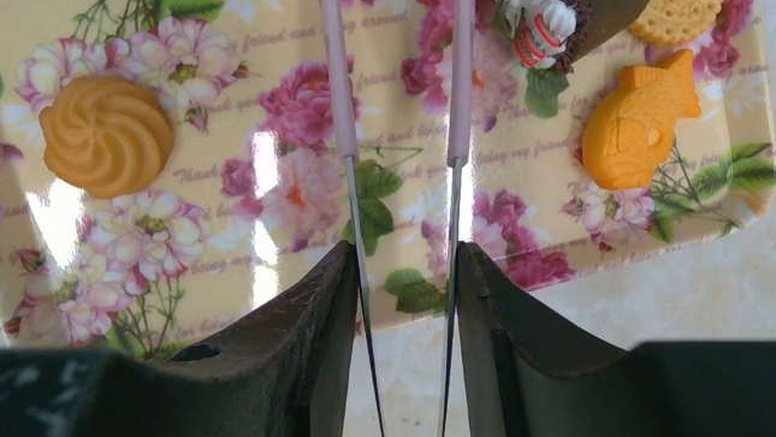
Q1. If you pull the floral tray seen at column 49, row 6 toward the centre of the photo, on which side of it are you, left or right?
A1. Right.

Q2. To keep the part of the floral tray seen at column 49, row 6 in the shot while discarding one half, left or right, which half goes?
A2. Right.

